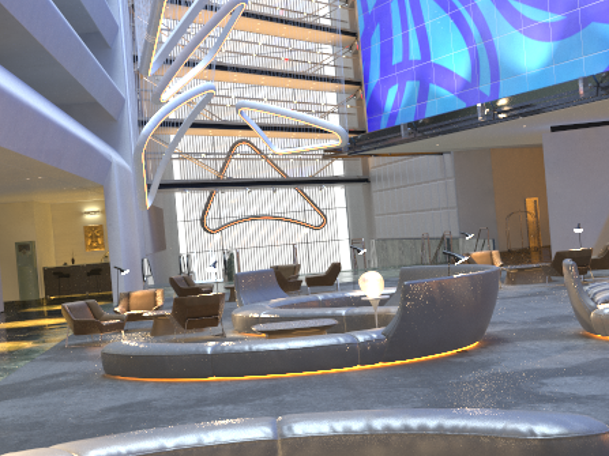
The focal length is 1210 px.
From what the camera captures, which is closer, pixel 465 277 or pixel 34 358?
pixel 465 277

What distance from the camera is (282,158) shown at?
56866mm

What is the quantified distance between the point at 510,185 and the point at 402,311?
3758 cm

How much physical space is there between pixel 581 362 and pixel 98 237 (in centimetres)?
3469

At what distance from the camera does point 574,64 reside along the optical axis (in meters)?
32.7

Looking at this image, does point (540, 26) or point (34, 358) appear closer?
point (34, 358)

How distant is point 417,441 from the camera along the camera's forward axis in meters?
7.98

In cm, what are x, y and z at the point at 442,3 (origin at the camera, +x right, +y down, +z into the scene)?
(438, -719, 3917)

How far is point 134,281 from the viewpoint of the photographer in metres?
38.9

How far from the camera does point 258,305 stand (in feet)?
69.9

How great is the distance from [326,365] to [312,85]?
158 ft

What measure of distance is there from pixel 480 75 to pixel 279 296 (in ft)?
54.1

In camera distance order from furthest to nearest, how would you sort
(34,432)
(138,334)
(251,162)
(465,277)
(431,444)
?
1. (251,162)
2. (138,334)
3. (465,277)
4. (34,432)
5. (431,444)

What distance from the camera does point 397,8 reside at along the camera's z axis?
42.2 m

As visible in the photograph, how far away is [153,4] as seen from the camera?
27.7 metres

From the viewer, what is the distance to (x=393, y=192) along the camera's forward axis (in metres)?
59.7

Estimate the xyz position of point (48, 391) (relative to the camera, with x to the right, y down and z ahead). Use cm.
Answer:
(-314, 200, 1459)

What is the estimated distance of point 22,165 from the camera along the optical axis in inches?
940

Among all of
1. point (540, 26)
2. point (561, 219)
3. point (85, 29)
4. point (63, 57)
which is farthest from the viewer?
point (85, 29)

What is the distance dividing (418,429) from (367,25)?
37.7 metres

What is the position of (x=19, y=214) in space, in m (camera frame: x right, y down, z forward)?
(-10.04, -0.48, 42.00)

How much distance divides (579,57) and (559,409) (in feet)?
76.3

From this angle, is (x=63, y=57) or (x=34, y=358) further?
(x=63, y=57)
